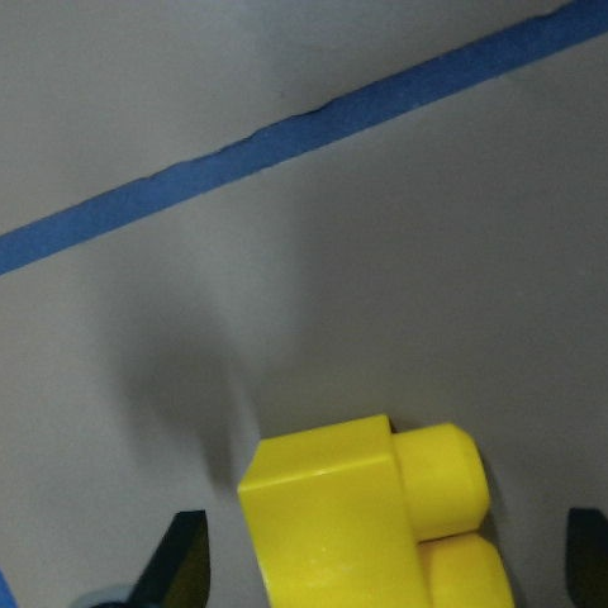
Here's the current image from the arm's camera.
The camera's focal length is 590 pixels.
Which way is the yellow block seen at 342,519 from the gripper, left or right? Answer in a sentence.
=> Relative to the end effector, the yellow block seen at 342,519 falls on the left.
